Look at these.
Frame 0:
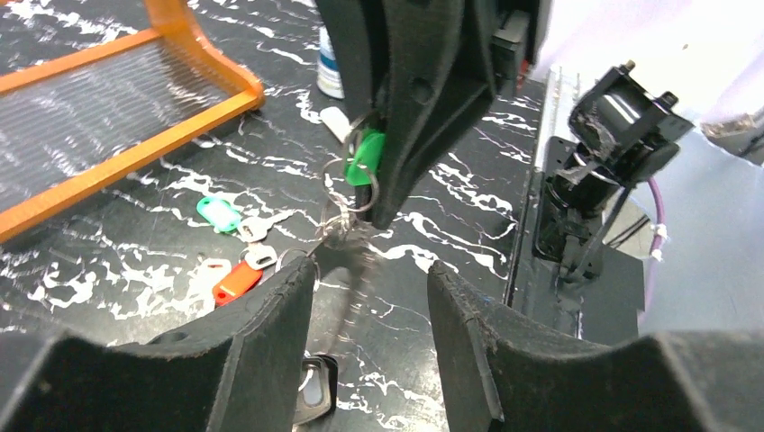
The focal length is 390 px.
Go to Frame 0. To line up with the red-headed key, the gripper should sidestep left.
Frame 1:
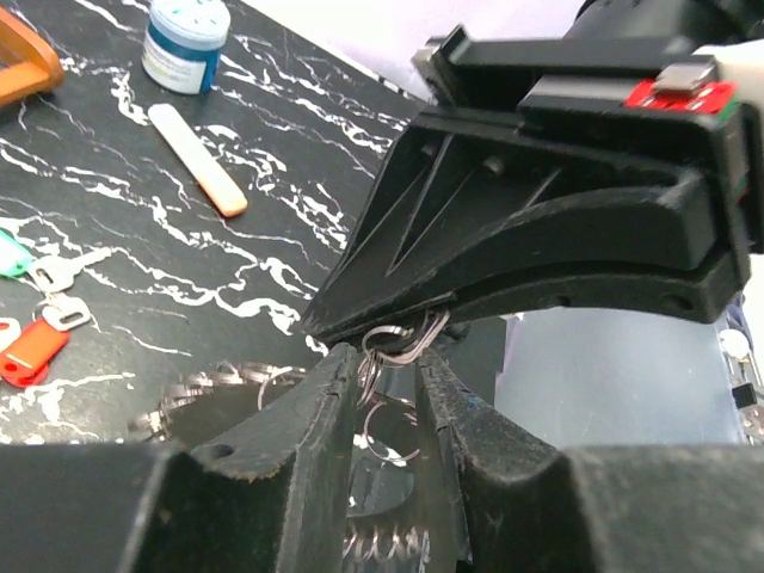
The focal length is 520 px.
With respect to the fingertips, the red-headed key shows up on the left side of the frame.
